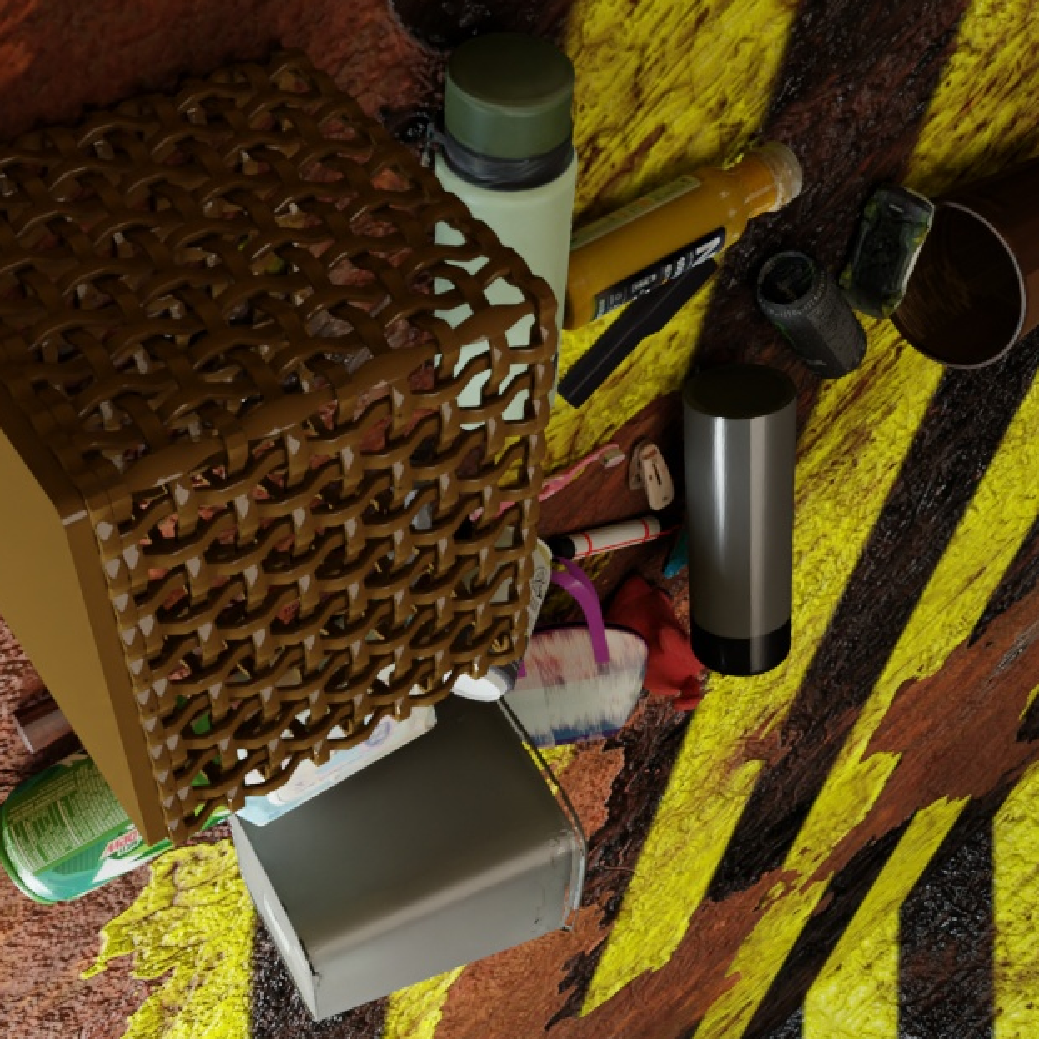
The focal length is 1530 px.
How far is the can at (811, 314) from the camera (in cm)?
113.0
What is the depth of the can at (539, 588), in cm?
108.9
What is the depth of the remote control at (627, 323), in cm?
103.9
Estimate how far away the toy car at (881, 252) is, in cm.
113.7
